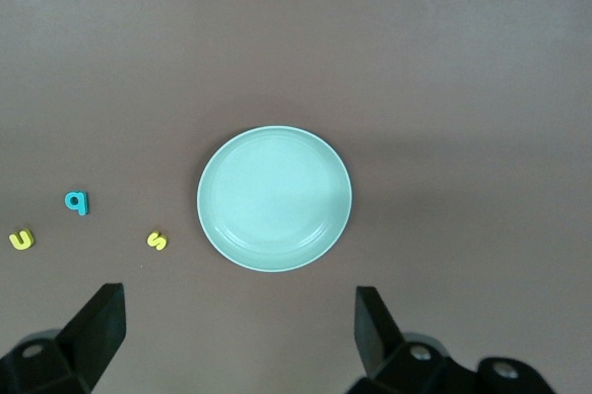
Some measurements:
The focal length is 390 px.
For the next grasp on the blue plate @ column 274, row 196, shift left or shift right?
right
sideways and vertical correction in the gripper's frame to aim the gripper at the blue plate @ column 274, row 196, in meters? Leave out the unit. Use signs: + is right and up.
[0.021, -0.042]
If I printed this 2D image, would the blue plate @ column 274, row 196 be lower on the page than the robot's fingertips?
no
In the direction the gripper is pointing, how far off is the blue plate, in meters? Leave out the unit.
0.359
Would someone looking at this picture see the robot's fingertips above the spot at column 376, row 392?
yes
